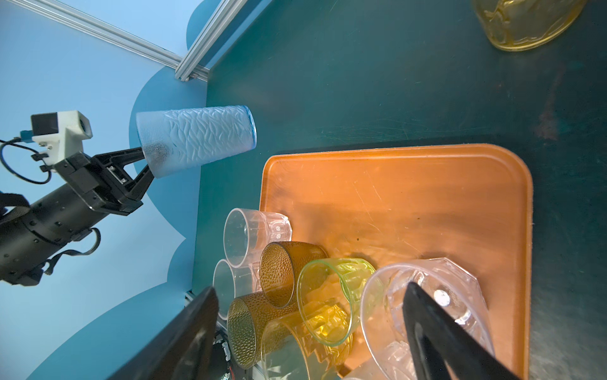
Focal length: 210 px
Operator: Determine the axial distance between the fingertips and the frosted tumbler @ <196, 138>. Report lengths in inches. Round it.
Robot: ~9 in
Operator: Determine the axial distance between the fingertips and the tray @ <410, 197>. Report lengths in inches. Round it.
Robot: ~6 in
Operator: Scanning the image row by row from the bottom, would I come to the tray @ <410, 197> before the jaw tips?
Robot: no
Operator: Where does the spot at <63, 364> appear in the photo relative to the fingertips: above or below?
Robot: below
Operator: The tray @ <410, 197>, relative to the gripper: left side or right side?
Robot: right
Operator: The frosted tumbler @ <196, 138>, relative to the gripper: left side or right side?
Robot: left
